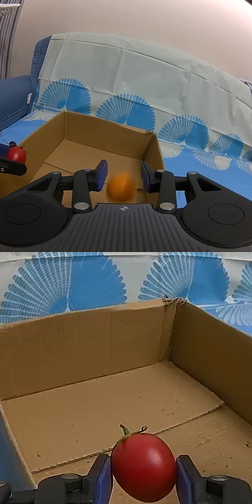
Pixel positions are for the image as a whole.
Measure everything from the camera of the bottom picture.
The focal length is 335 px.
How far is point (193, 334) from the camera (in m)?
0.462
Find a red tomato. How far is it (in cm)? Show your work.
Location: (144, 472)
Endpoints: (141, 501), (146, 433)
Span in pixels = sqrt((146 - 141)**2 + (501 - 433)**2) = 68 px
Physical span ~ 3.0 cm
Depth = focal length * physical span / span in pixels = 335 * 3.0 / 68 = 14.8 cm
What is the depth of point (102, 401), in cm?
42.4
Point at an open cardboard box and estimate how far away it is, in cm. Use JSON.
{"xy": [75, 347], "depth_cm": 41.5}
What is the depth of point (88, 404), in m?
0.417
